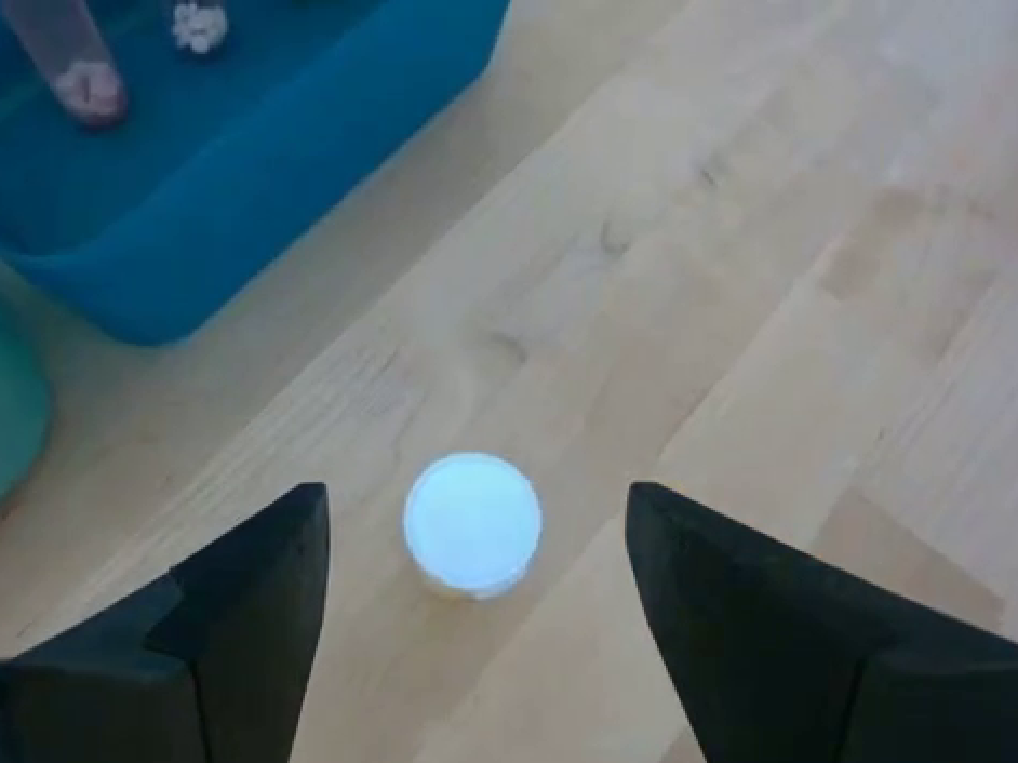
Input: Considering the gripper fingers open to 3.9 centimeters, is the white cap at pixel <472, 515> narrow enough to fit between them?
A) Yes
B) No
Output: A)
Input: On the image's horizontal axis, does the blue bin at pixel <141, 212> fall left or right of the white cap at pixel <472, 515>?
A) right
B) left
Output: B)
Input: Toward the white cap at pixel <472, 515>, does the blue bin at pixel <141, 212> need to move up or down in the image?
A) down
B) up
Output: A)
